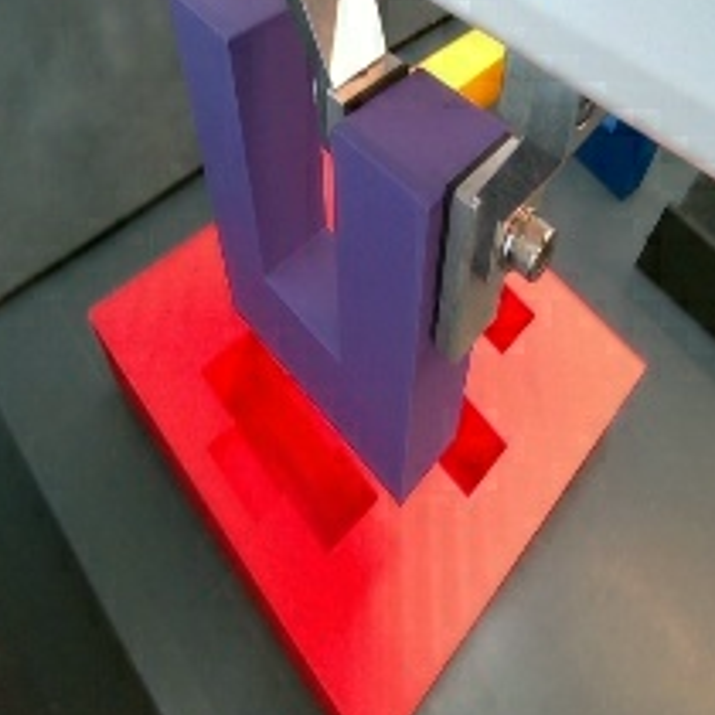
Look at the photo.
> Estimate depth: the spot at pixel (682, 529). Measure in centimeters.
32.4 centimeters
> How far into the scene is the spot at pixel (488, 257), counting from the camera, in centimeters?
11.5 centimeters
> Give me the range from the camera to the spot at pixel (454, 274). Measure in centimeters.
11.8 centimeters
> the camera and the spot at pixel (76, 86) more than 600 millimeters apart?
no
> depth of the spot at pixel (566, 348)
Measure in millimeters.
313 millimeters
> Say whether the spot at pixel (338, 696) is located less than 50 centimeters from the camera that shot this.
yes
